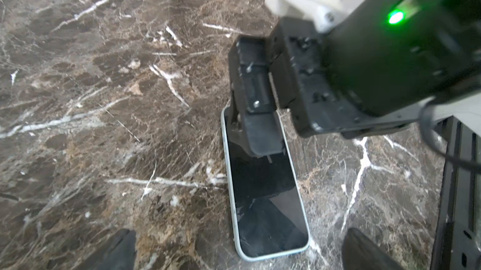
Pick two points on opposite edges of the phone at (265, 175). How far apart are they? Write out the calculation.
True size ≈ 7.4 cm
Edge pixels: (228, 183), (294, 170)
Size in the image = √((294 − 228)² + (183 − 170)²) = 67 px
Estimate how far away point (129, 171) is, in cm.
19.5
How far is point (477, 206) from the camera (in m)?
0.292
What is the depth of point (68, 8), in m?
0.267
